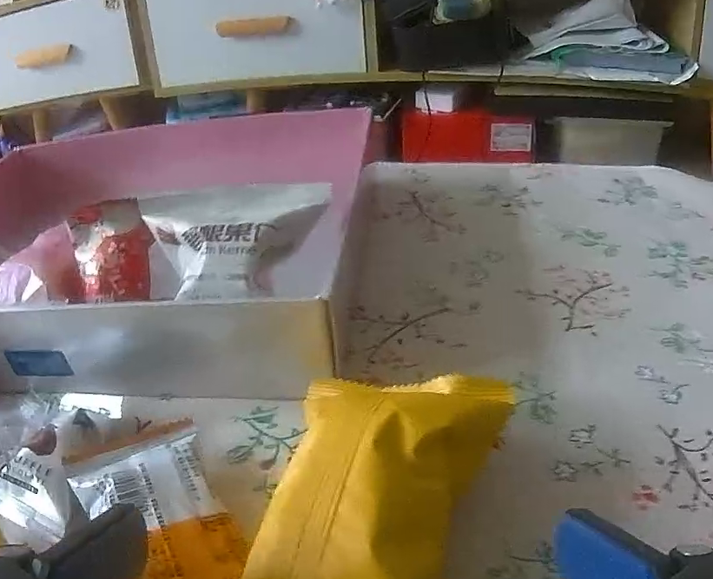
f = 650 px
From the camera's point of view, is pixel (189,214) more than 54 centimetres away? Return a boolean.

false

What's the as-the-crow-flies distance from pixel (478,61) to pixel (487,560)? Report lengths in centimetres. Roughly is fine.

91 centimetres

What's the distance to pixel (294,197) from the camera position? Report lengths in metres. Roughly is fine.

0.25 metres

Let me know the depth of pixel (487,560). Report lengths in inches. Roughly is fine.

7 inches

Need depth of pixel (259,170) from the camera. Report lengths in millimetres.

383 millimetres

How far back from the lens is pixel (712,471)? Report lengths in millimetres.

194 millimetres

